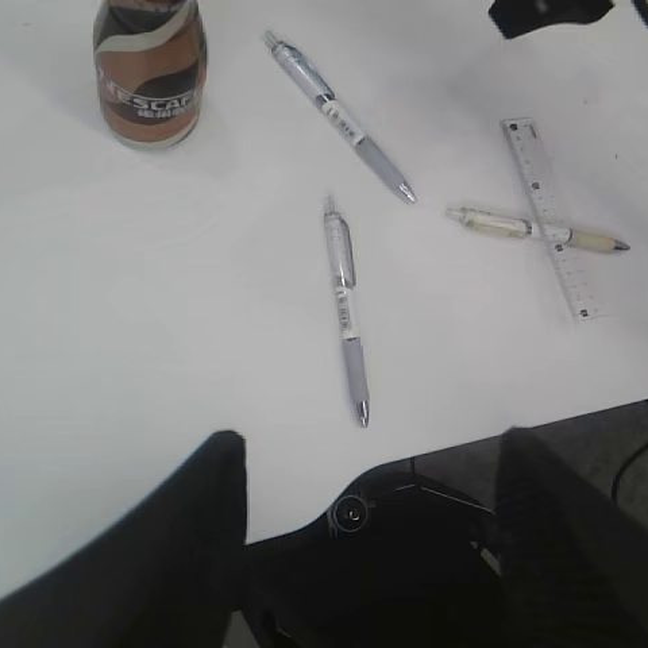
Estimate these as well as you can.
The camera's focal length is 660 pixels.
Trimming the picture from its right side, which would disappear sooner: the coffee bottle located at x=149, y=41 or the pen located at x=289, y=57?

the pen

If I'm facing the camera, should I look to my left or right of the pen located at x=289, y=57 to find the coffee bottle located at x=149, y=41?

right

